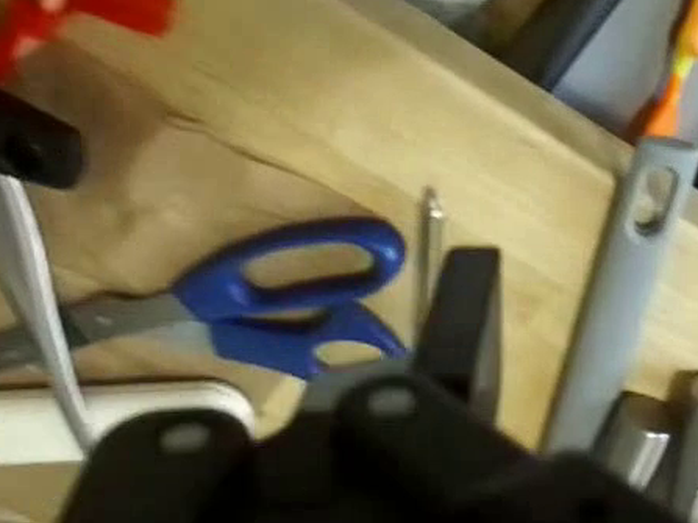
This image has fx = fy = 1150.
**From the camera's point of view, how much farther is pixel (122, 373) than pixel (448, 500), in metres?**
0.358 metres

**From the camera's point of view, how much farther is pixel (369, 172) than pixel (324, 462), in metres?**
0.258 metres

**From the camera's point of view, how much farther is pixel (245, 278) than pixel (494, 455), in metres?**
0.309 metres

